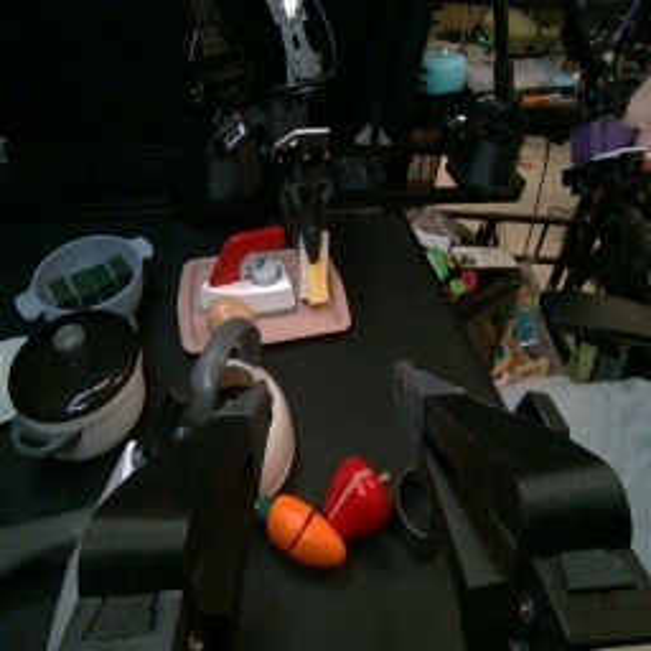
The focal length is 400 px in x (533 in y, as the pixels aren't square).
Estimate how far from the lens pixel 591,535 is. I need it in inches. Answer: 2.8
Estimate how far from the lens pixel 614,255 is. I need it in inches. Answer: 54.8
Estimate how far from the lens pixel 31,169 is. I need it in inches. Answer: 28.5
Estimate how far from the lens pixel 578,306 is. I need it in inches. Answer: 30.5
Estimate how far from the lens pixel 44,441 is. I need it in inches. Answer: 13.7
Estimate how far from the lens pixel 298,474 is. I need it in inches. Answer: 15.8
